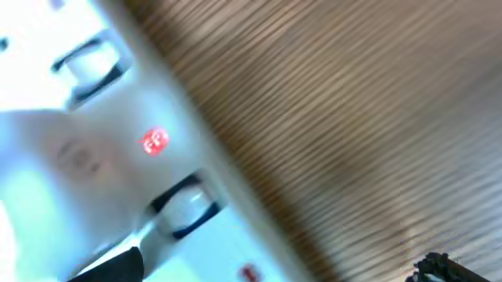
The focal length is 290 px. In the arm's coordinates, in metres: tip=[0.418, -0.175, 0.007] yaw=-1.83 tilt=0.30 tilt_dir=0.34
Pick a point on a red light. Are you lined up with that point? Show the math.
Red light: pixel (155, 139)
Spot straight below the gripper: (285, 257)
Offset right in the image ~ -0.042 m
Offset up in the image ~ 0.041 m
Image right, in the arm's axes = (cos(yaw), sin(yaw)) = (cos(-1.83), sin(-1.83)) = (-0.256, -0.967)
Image up, in the arm's axes = (-sin(yaw), cos(yaw)) = (0.967, -0.256)
Move = offset right * image right + offset up * image up = -0.042 * (-0.256, -0.967) + 0.041 * (0.967, -0.256) = (0.050, 0.030) m
New position = tip + move = (0.418, -0.175) + (0.050, 0.030) = (0.468, -0.145) m
Length of the move = sqrt(0.050**2 + 0.030**2) = 0.058 m
Lined up (within 0.02 m)? 0.058 >= 0.02, so no
